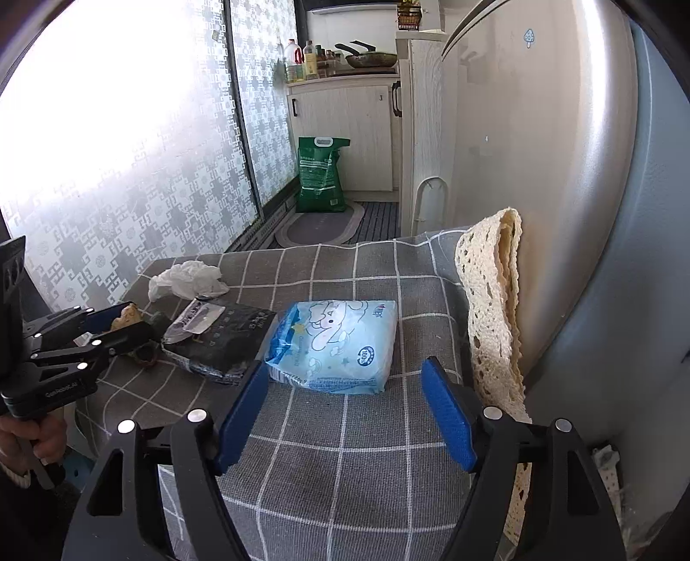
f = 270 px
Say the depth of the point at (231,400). 3.1 in.
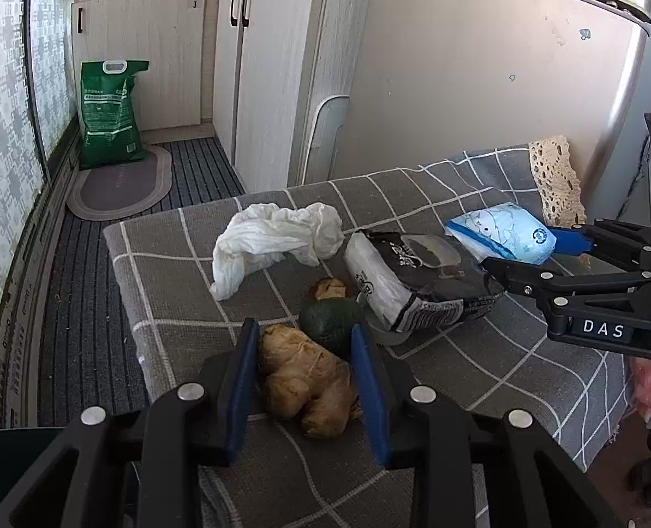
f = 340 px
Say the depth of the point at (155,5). 32.1 in.
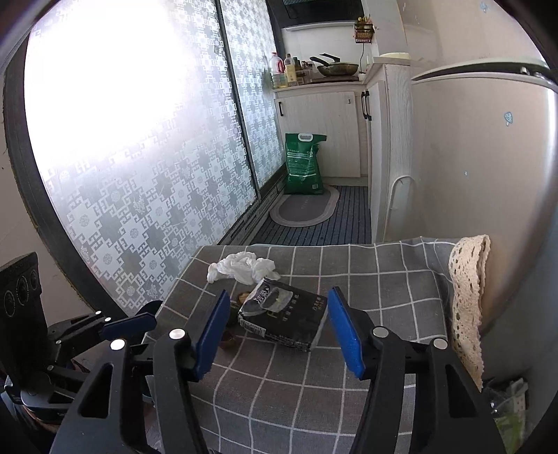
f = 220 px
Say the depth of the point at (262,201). 47.9 in.
